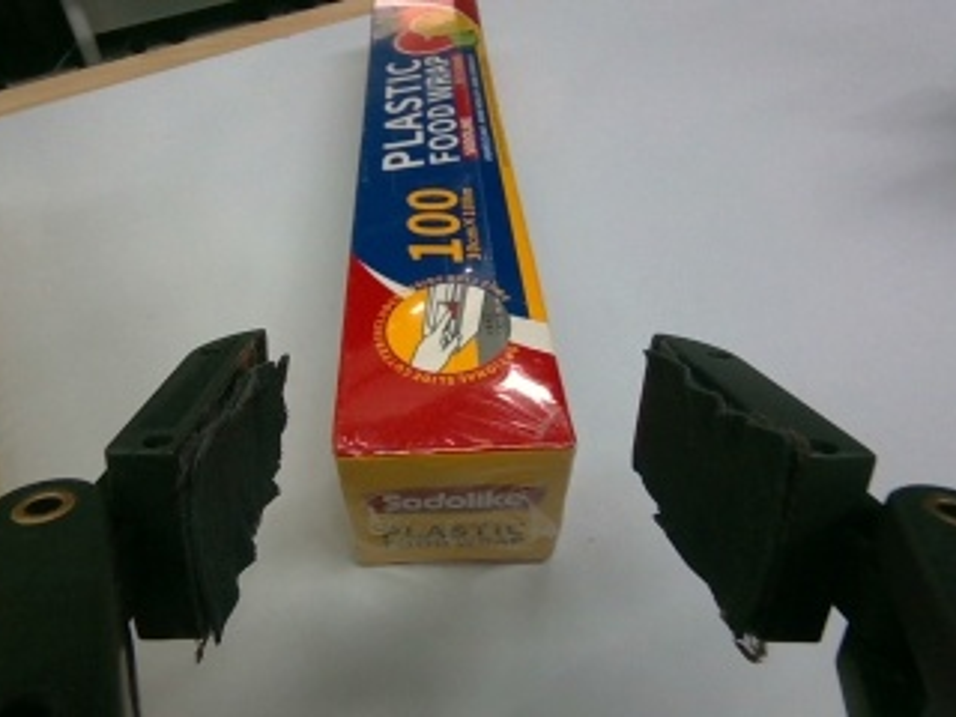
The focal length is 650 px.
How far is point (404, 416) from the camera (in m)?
0.144
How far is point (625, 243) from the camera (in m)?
0.265
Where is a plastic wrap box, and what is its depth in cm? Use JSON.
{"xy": [452, 410], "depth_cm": 14.4}
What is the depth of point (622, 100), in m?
0.350
